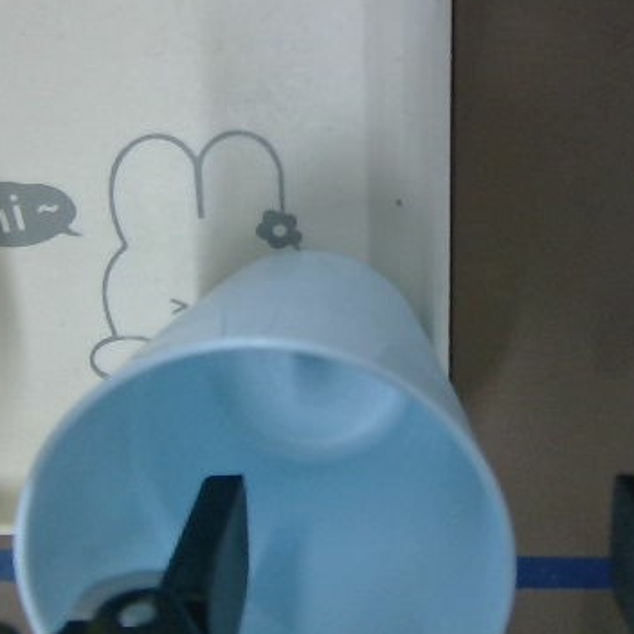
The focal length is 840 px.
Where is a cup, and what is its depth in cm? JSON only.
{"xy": [296, 380], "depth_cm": 20.9}
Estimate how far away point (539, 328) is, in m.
0.208
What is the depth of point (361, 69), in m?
0.192
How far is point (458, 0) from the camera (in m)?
0.190
